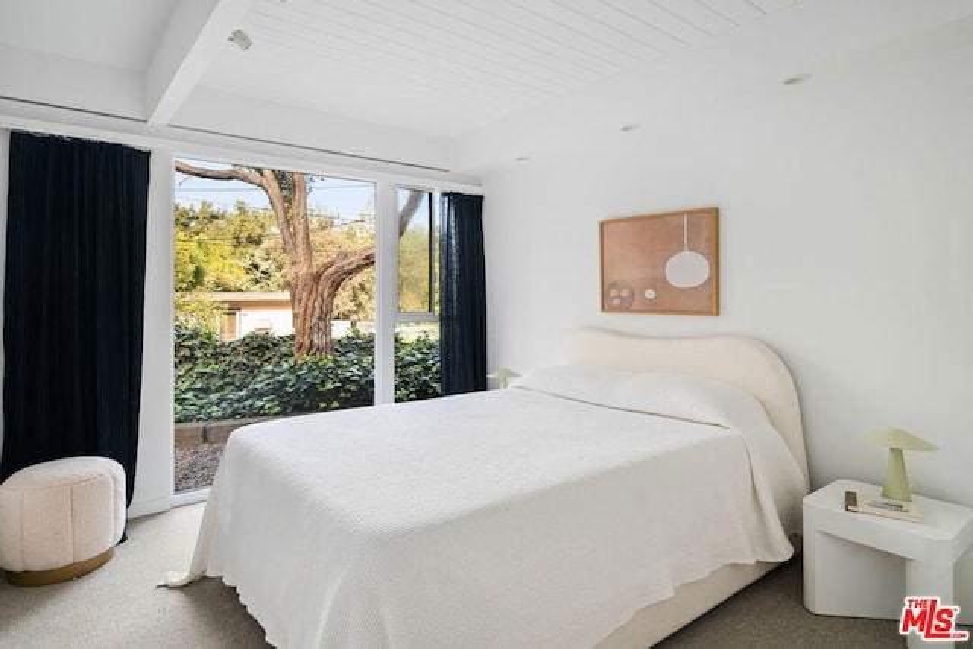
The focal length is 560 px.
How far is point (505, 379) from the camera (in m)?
3.893
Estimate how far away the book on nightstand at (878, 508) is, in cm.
207.8
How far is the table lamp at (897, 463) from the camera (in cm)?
212.5
